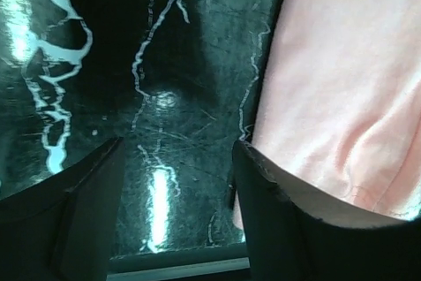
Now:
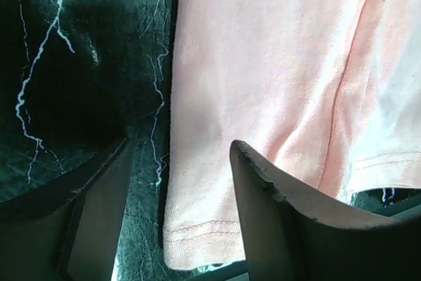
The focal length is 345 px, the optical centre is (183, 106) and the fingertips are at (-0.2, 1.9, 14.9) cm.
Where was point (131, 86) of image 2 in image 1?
[231, 58]
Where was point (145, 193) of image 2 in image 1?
[226, 156]
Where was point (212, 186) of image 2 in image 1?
[289, 159]
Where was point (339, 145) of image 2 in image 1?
out of view
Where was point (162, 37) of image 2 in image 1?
[267, 16]
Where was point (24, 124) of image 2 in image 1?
[138, 80]
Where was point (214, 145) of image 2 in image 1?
[297, 122]
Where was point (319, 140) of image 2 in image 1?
[403, 134]
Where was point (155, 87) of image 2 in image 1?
[252, 61]
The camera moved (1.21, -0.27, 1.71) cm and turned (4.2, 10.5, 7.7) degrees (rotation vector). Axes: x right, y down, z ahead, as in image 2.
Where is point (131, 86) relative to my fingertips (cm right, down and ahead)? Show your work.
In image 1: (231, 58)
Lens distortion: small
Without the rotation = (231, 58) rotated by (-4.2, -10.5, -7.7) degrees = (162, 82)
Parallax in x = 162 − 131 = 31 px
Pixels from centre = 162 − 183 = -21 px
Depth = (focal length × move right − pixels from centre × move ahead) / parallax = (345 × 1.21 − (-21) × 1.71) / 31 = (417.45 − (-35.91)) / 31 = 453.36 / 31 = 14.6 cm
Right of the camera = (x − centre x) × depth / focal length = (131 − 183) × 14.6 / 345 = -2.2 cm
Down from the camera = (y − centre y) × depth / focal length = (86 − 106) × 14.6 / 345 = -0.8 cm
Offset = (right, down, depth) − fingertips = (-2.2, -0.8, 14.6) − (-0.2, 1.9, 14.9) = (-2.0, -2.7, -0.3) cm
Between the fingers? no
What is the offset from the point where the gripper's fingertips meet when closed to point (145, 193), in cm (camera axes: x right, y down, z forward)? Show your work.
In image 1: (226, 156)
Lens distortion: small
Without the rotation = (226, 156) rotated by (-4.2, -10.5, -7.7) degrees = (171, 180)
Parallax in x = 171 − 145 = 26 px
Pixels from centre = 171 − 183 = -12 px
Depth = (focal length × move right − pixels from centre × move ahead) / parallax = (345 × 1.21 − (-12) × 1.71) / 26 = (417.45 − (-20.52)) / 26 = 437.97 / 26 = 16.8 cm
Right of the camera = (x − centre x) × depth / focal length = (145 − 183) × 16.8 / 345 = -1.9 cm
Down from the camera = (y − centre y) × depth / focal length = (193 − 106) × 16.8 / 345 = 4.2 cm
Offset = (right, down, depth) − fingertips = (-1.9, 4.2, 16.8) − (-0.2, 1.9, 14.9) = (-1.7, 2.3, 1.9) cm
Between the fingers? no
